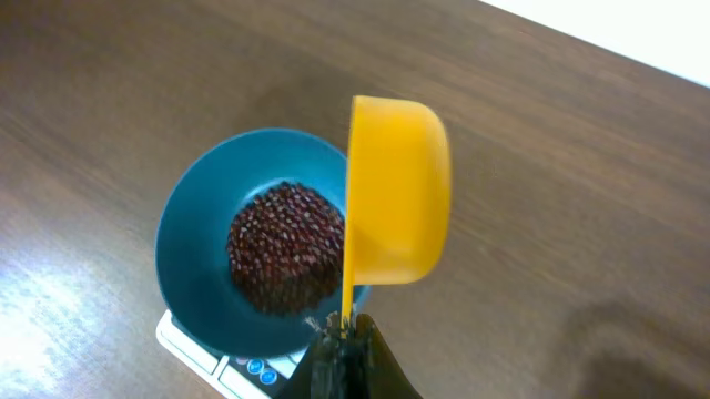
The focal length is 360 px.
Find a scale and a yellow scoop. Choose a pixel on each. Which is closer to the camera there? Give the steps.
Scale: at (245, 378), depth ≈ 31.6 cm
Yellow scoop: at (397, 151), depth ≈ 10.4 cm
Comparison: 10.4 < 31.6
Closer: yellow scoop
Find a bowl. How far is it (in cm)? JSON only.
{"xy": [267, 156], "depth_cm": 30.3}
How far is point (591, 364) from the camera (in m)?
0.30
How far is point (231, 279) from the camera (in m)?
0.32
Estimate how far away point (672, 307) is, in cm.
30.1
